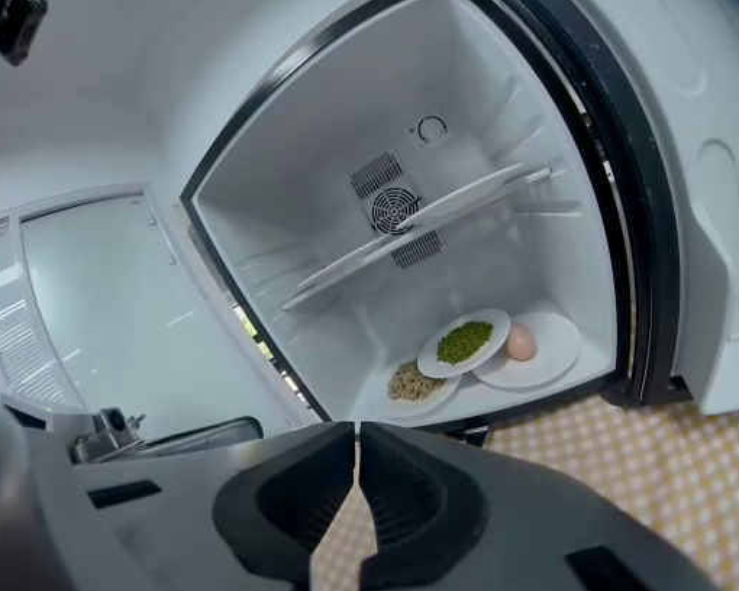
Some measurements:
When the egg near (520, 339) and pixel (367, 152) are compared by camera distance, the farther is pixel (367, 152).
The nearer to the camera, of pixel (180, 241) and pixel (333, 352), is pixel (333, 352).
Between pixel (333, 352) and the egg near (520, 339), the distance is 11 in.
As the crow flies, pixel (184, 359) to pixel (367, 152) is 56 in.
